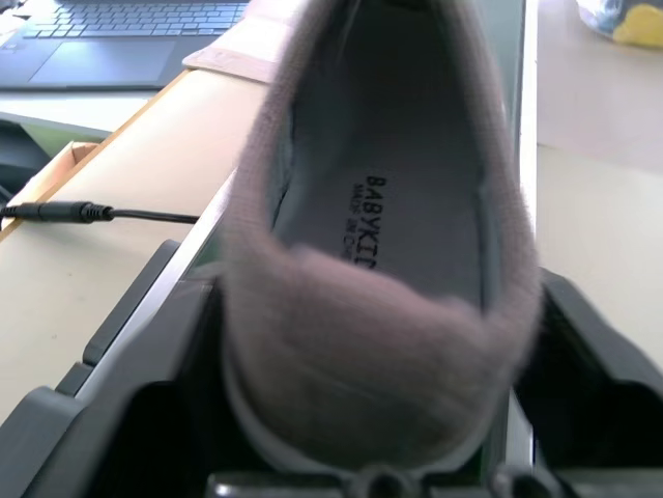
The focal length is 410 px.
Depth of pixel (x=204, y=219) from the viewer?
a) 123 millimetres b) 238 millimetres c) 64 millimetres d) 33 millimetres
a) 123 millimetres
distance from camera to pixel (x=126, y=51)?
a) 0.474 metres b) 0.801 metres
a) 0.474 metres
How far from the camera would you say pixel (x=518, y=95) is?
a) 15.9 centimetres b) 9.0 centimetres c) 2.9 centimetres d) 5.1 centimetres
a) 15.9 centimetres
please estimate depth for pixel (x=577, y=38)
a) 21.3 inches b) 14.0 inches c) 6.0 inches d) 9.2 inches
b) 14.0 inches
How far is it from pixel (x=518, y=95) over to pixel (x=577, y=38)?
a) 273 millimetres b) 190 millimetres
a) 273 millimetres
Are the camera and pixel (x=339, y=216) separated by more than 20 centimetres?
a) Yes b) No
b) No
